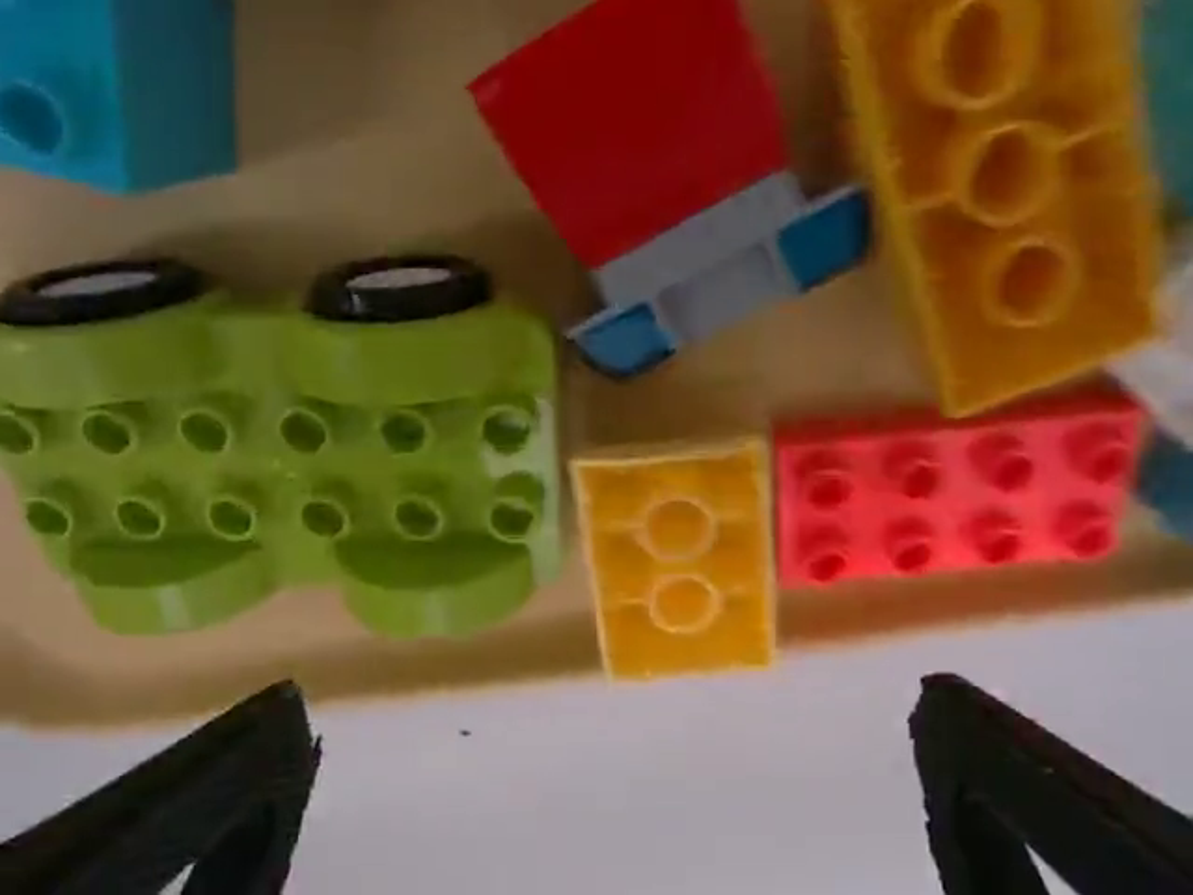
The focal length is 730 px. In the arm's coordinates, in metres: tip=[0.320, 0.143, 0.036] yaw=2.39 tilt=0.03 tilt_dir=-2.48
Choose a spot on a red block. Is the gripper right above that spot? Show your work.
Red block: pixel (955, 489)
Going straight down, the gripper lands at: (614, 564)
Gap right in the image ≈ 0.063 m
Gap up in the image ≈ 0.009 m
Image right, in the arm's axes = (cos(yaw), sin(yaw)) = (cos(2.39), sin(2.39)) = (-0.731, 0.683)
Image up, in the arm's axes = (-sin(yaw), cos(yaw)) = (-0.683, -0.731)
Move = gap right × image right + gap up × image up = 0.063 × (-0.731, 0.683) + 0.009 × (-0.683, -0.731) = (-0.052, 0.036) m
Target = tip + move = (0.320, 0.143) + (-0.052, 0.036) = (0.268, 0.179) m
Length of the move = √((-0.052)² + 0.036²) = 0.063 m
Lined up (within 0.02 m)? 0.063 ≥ 0.02, so no
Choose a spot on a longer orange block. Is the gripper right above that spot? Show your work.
Longer orange block: pixel (1007, 178)
Going straight down, the gripper lands at: (614, 564)
Gap right in the image ≈ 0.054 m
Gap up in the image ≈ 0.063 m
Image right, in the arm's axes = (cos(yaw), sin(yaw)) = (cos(2.39), sin(2.39)) = (-0.731, 0.683)
Image up, in the arm's axes = (-sin(yaw), cos(yaw)) = (-0.683, -0.731)
Move = gap right × image right + gap up × image up = 0.054 × (-0.731, 0.683) + 0.063 × (-0.683, -0.731) = (-0.083, -0.009) m
Target = tip + move = (0.320, 0.143) + (-0.083, -0.009) = (0.237, 0.134) m
Length of the move = √((-0.083)² + (-0.009)²) = 0.083 m
Lined up (within 0.02 m)? 0.083 ≥ 0.02, so no
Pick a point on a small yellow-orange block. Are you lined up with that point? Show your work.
Small yellow-orange block: pixel (675, 562)
Going straight down, the gripper lands at: (614, 564)
Gap right in the image ≈ 0.011 m
Gap up in the image ≈ 0.000 m
Image right, in the arm's axes = (cos(yaw), sin(yaw)) = (cos(2.39), sin(2.39)) = (-0.731, 0.683)
Image up, in the arm's axes = (-sin(yaw), cos(yaw)) = (-0.683, -0.731)
Move = gap right × image right + gap up × image up = 0.011 × (-0.731, 0.683) + 0.000 × (-0.683, -0.731) = (-0.008, 0.008) m
Target = tip + move = (0.320, 0.143) + (-0.008, 0.008) = (0.312, 0.151) m
Length of the move = √((-0.008)² + 0.008²) = 0.011 m
Lined up (within 0.02 m)? 0.011 < 0.02, so yes
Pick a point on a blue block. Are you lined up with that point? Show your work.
Blue block: pixel (131, 96)
Going straight down, the gripper lands at: (614, 564)
Gap right in the image ≈ -0.060 m
Gap up in the image ≈ 0.074 m
Image right, in the arm's axes = (cos(yaw), sin(yaw)) = (cos(2.39), sin(2.39)) = (-0.731, 0.683)
Image up, in the arm's axes = (-sin(yaw), cos(yaw)) = (-0.683, -0.731)
Move = gap right × image right + gap up × image up = -0.060 × (-0.731, 0.683) + 0.074 × (-0.683, -0.731) = (-0.007, -0.095) m
Target = tip + move = (0.320, 0.143) + (-0.007, -0.095) = (0.313, 0.048) m
Length of the move = √((-0.007)² + (-0.095)²) = 0.095 m
Lined up (within 0.02 m)? 0.095 ≥ 0.02, so no
